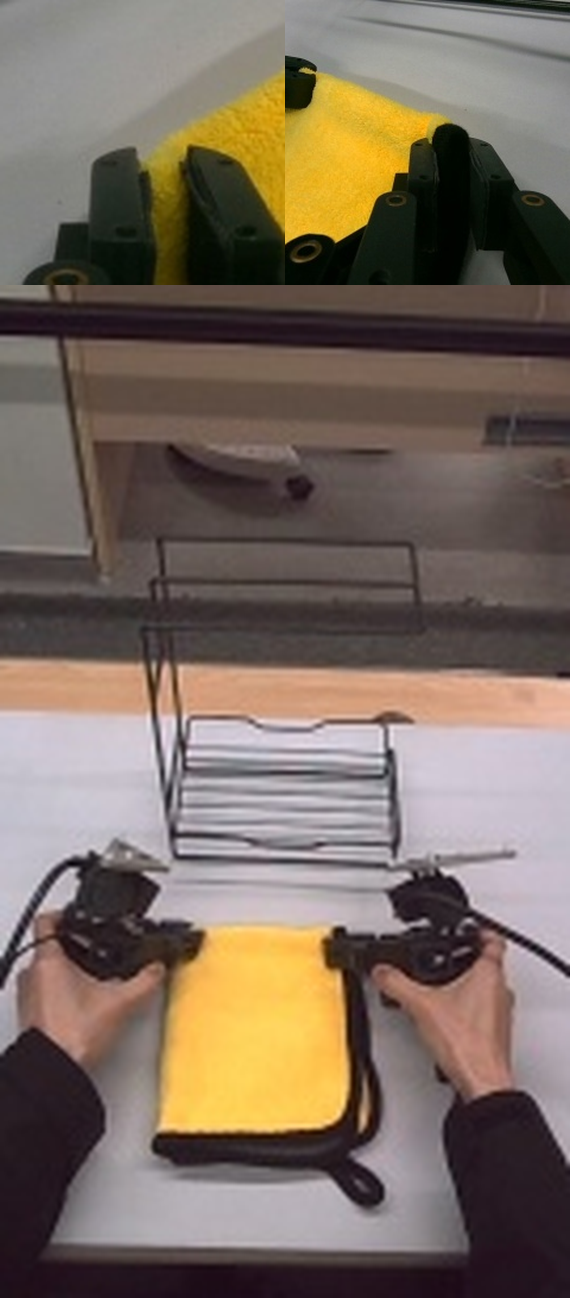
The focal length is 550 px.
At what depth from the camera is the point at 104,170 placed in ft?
0.296

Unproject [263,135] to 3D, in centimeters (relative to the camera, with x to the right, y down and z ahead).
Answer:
(2.3, -0.1, 10.8)

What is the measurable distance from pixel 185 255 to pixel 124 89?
0.172 feet

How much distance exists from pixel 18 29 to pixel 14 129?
28 mm

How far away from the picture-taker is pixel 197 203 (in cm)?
8.7

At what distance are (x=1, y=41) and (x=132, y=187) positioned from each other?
2.53 inches

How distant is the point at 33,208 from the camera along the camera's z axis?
0.114m

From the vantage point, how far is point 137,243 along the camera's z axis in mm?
71

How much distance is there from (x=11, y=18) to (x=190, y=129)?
0.191 feet

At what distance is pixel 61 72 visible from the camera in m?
0.131

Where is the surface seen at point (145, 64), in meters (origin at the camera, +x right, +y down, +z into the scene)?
(0.000, -0.019, 0.138)

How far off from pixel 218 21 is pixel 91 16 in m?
0.035

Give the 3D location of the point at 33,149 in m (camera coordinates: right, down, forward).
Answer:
(-0.024, 0.002, 0.120)

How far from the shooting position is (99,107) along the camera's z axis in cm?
12.9

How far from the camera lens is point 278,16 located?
15.8 cm

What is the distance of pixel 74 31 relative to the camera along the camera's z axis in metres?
0.137

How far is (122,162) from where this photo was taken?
9.3 cm

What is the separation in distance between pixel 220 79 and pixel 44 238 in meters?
0.062
